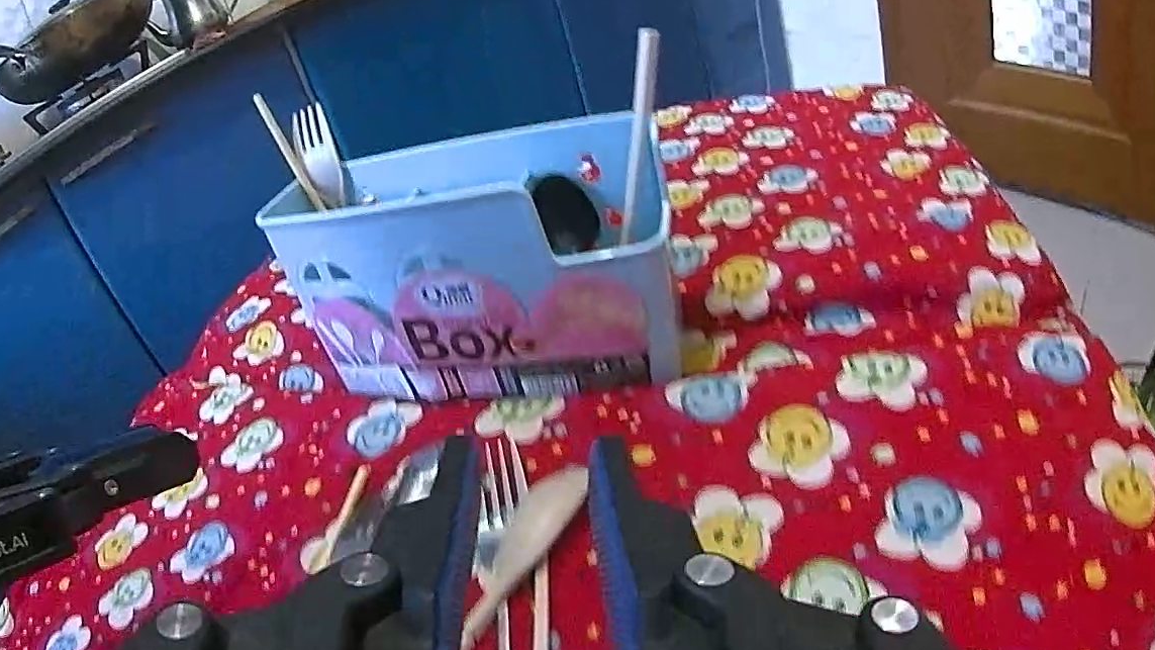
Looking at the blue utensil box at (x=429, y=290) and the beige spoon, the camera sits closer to the beige spoon.
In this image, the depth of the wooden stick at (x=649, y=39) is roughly 24.8 cm.
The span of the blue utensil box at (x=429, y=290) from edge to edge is 12.7 cm.
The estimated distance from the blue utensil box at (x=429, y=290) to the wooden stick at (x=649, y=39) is 14.5 cm.
